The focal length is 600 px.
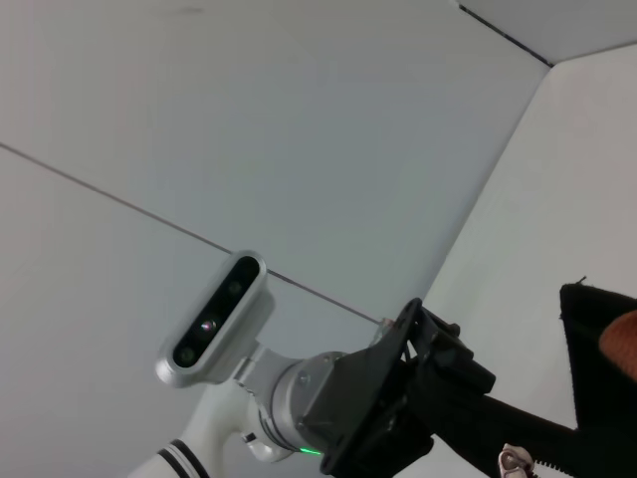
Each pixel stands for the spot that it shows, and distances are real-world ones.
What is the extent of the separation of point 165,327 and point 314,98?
341mm

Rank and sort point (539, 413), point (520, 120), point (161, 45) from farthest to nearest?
point (520, 120) > point (161, 45) > point (539, 413)

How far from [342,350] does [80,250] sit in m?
0.355

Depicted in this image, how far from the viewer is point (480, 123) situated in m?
0.789

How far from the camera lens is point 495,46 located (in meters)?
0.772

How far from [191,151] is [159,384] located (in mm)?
297

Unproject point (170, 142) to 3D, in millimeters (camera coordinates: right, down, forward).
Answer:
(-185, -117, 725)

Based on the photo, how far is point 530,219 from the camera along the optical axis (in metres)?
0.658

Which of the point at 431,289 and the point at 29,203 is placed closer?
the point at 29,203

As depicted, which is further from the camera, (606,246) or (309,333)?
(309,333)

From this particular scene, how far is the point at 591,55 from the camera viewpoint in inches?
27.54

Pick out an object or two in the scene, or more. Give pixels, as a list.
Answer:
- zipper (516, 461)

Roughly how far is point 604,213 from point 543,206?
0.098 meters

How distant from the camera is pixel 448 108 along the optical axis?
0.778 m

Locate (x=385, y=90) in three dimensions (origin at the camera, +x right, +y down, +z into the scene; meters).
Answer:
(0.076, -0.190, 0.761)

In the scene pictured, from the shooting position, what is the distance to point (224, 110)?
0.731 m

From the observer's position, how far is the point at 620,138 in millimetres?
580

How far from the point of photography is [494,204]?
0.748 m
